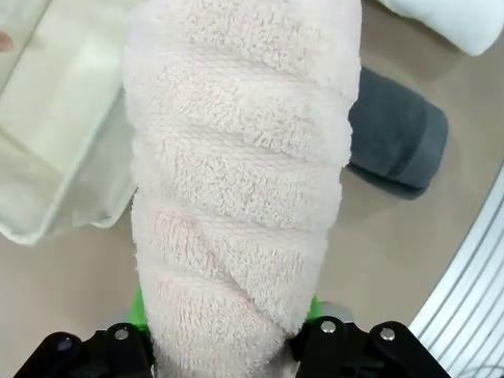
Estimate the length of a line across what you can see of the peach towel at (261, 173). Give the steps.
Physical span ≈ 5.4 cm
Edge pixels: (132, 170), (339, 175)
Apparent span = √((339 - 132)² + (175 - 170)²) = 207 px
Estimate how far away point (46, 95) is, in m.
0.380
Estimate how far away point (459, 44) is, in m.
0.286
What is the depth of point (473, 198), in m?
0.323
